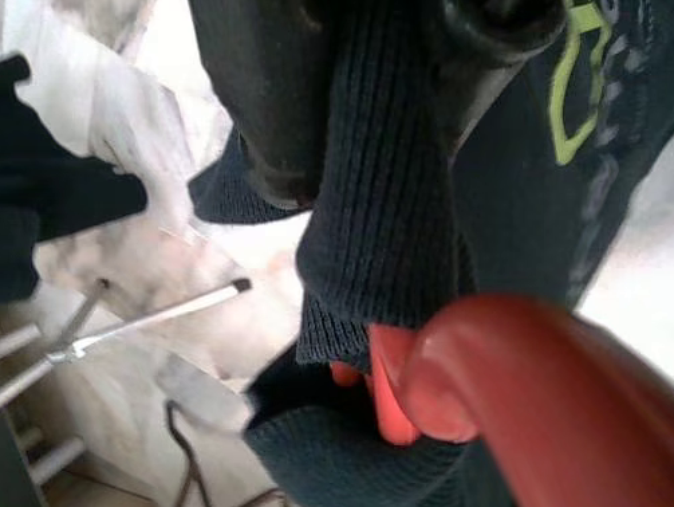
Question: From the camera, how far is pixel (x=189, y=364)?
Answer: Depth: 48.0 inches.

Question: What's the camera's distance to pixel (x=208, y=243)?
Answer: Pixel (x=208, y=243) sits about 41.8 inches away.

Question: In terms of distance to the camera, which is greater: pixel (x=405, y=386) or pixel (x=174, y=235)?
Answer: That's pixel (x=174, y=235).

